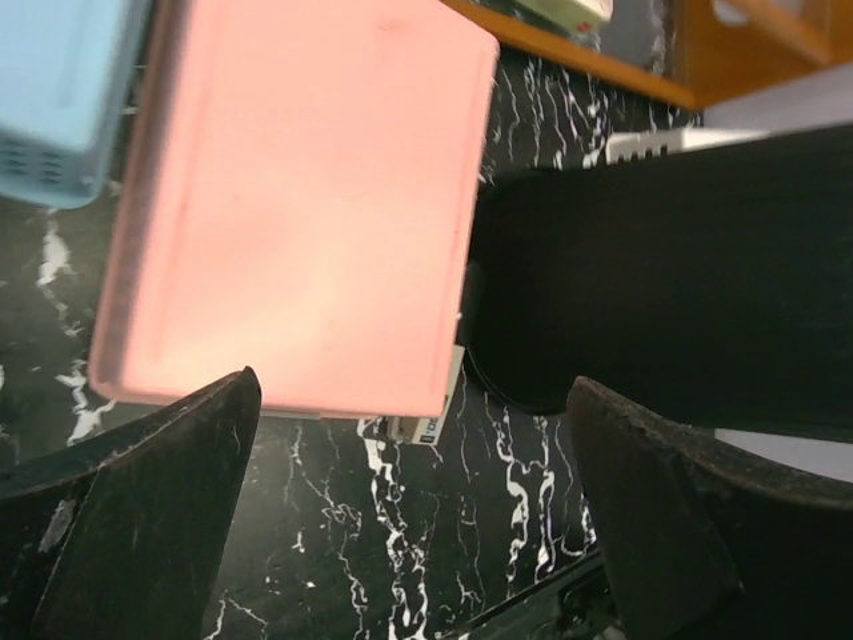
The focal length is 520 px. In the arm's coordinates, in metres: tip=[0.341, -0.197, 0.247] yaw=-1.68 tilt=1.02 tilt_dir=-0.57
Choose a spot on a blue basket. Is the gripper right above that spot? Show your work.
Blue basket: at (69, 52)
Going straight down, the gripper lands at: (250, 359)
Offset right in the image ≈ -0.079 m
Offset up in the image ≈ 0.136 m
Image right, in the arm's axes = (cos(yaw), sin(yaw)) = (cos(-1.68), sin(-1.68)) = (-0.109, -0.994)
Image up, in the arm's axes = (-sin(yaw), cos(yaw)) = (0.994, -0.109)
Move = offset right × image right + offset up × image up = -0.079 × (-0.109, -0.994) + 0.136 × (0.994, -0.109) = (0.144, 0.064) m
Goal = tip + move = (0.341, -0.197) + (0.144, 0.064) = (0.485, -0.133) m
Length of the move = √(0.144² + 0.064²) = 0.158 m
Lined up (within 0.02 m)? 0.158 ≥ 0.02, so no
